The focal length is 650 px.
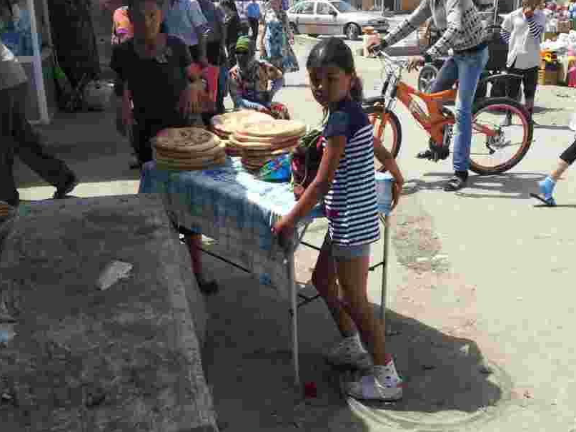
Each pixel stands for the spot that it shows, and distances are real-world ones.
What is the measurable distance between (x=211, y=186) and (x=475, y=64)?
3.88 meters

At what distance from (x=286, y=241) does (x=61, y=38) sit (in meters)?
10.4

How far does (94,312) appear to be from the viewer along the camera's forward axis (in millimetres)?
2779

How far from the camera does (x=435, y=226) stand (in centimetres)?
573

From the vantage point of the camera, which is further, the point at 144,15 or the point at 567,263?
the point at 567,263

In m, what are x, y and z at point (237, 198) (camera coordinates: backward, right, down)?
(-3.39, -0.26, -0.09)

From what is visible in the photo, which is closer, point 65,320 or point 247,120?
point 65,320

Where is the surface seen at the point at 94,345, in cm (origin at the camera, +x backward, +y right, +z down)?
(-258, -76, 51)

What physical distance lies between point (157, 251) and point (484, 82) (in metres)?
6.78

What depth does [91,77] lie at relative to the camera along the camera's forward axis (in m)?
12.7

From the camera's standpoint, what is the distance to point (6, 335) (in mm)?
2611

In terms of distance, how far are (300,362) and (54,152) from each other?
5734 millimetres

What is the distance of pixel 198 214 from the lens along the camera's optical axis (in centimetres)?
372

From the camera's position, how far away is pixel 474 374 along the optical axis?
3.54 meters

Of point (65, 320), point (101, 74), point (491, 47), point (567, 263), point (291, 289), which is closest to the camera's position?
point (65, 320)

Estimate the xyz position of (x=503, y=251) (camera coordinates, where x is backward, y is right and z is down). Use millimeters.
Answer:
(-5133, 1734, 285)

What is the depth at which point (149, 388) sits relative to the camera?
238 cm

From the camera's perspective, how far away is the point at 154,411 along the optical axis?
229cm

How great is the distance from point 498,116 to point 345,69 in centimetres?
477

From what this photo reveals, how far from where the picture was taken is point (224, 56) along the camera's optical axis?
9933 millimetres

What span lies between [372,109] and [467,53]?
1.09 meters

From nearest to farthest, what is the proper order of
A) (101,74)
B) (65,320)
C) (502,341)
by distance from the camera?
(65,320) < (502,341) < (101,74)

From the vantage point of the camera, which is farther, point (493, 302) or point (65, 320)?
point (493, 302)
